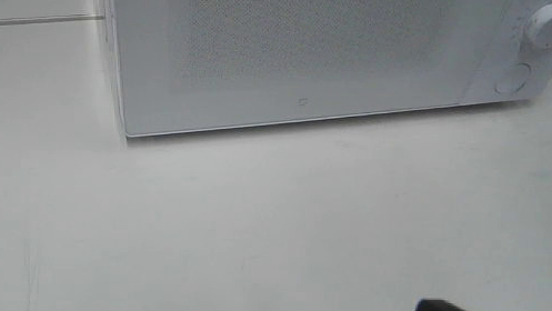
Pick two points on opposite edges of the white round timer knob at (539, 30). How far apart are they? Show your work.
Actual size ≈ 3.5 cm
Opposite edges: (539, 9), (539, 47)
Apparent size = 47 − 9 = 38 px
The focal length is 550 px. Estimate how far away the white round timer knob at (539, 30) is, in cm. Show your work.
Distance = focal length × actual size / apparent size = 550 × 3.5 / 38 = 50.7 cm
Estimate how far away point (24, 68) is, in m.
0.624
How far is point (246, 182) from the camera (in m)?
0.516
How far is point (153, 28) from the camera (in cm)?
44.4
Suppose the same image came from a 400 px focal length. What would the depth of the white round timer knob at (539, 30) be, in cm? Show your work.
Distance = focal length × actual size / apparent size = 400 × 3.5 / 38 = 36.8 cm
